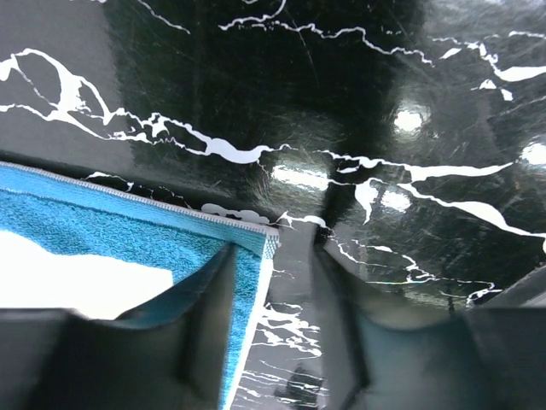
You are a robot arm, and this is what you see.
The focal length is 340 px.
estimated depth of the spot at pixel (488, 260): 13.7 cm.
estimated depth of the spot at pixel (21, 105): 11.4 cm.
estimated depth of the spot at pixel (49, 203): 14.7 cm.
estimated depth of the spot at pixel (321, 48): 8.5 cm.
